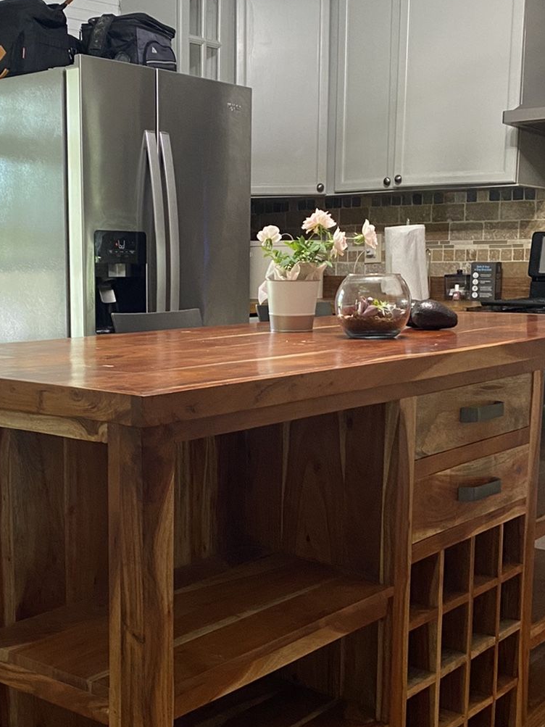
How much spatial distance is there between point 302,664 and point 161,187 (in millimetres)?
2210

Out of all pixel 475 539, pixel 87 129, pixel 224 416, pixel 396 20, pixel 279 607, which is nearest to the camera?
pixel 224 416

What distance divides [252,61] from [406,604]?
3.54 m

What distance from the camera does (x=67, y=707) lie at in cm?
136

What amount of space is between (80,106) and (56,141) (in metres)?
0.15

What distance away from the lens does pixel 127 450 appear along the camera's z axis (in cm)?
122

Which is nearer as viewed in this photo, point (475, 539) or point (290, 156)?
point (475, 539)

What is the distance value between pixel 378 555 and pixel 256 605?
0.25m

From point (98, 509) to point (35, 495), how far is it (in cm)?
15

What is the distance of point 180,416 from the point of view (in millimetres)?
1235

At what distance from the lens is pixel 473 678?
2.18m

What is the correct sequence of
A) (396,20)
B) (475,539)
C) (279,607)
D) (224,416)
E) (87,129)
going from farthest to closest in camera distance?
(396,20), (87,129), (475,539), (279,607), (224,416)

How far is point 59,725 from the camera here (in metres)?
1.66

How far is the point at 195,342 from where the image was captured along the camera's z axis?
2.09 m

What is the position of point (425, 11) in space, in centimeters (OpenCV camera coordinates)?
(63, -147, 448)

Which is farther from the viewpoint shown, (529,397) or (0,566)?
(529,397)

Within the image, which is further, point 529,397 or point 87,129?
point 87,129

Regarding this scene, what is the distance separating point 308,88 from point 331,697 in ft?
11.3

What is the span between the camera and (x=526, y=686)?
230 centimetres

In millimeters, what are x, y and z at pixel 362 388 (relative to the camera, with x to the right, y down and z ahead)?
(135, 38, 1584)

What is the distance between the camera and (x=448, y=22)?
14.5ft

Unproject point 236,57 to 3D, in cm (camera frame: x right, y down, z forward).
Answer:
(-17, -141, 484)

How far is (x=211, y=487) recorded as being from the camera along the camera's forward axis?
6.56 ft
